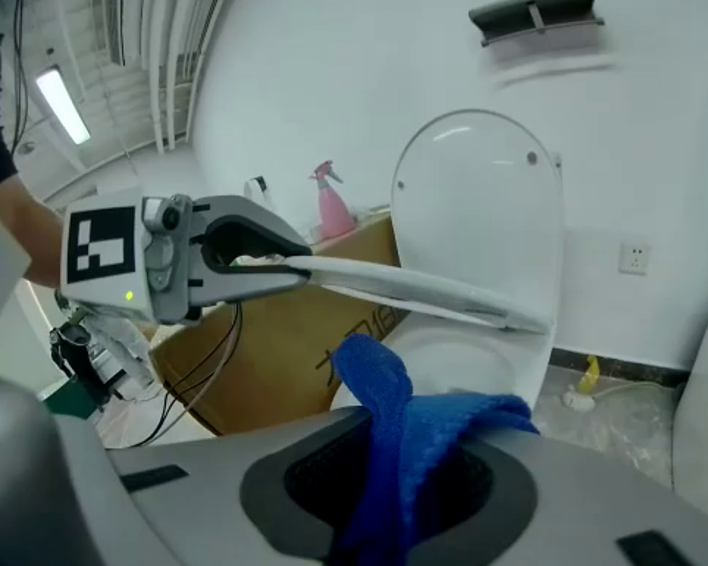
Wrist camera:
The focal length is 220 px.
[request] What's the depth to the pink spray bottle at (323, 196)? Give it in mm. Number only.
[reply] 614
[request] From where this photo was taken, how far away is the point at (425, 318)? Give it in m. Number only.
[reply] 0.514
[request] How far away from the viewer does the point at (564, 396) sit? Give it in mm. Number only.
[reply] 472
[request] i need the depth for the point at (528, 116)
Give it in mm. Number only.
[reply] 383
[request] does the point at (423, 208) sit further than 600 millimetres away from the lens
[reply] No
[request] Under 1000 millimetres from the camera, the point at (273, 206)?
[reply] No
